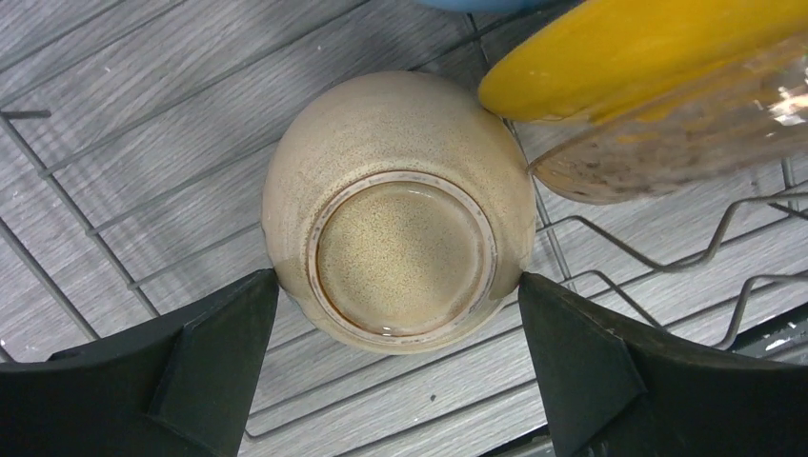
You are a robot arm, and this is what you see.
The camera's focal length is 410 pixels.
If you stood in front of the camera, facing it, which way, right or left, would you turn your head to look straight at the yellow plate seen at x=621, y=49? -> Left
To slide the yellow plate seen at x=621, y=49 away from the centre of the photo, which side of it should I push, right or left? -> Left
